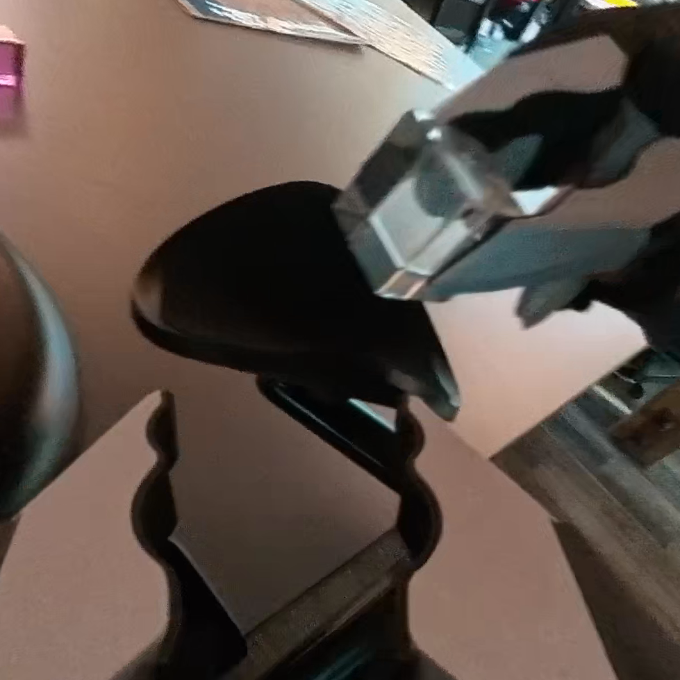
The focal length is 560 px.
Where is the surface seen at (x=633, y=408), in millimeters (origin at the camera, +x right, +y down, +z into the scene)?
(1176, 309, 2358)

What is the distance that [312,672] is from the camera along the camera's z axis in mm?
195

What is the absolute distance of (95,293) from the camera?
0.939 ft

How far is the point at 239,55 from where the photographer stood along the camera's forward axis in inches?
23.86

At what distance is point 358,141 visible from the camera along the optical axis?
0.594m

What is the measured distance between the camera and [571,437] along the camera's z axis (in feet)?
6.595

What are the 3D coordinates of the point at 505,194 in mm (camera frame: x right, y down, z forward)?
(49, -41, 188)

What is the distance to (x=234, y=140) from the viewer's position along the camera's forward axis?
18.69 inches

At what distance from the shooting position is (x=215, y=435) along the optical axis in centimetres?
25.6

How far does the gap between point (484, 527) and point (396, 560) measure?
181mm

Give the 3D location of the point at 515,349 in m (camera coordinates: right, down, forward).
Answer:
(0.130, 0.013, 0.444)

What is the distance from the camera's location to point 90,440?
0.729 ft

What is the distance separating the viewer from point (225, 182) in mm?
424
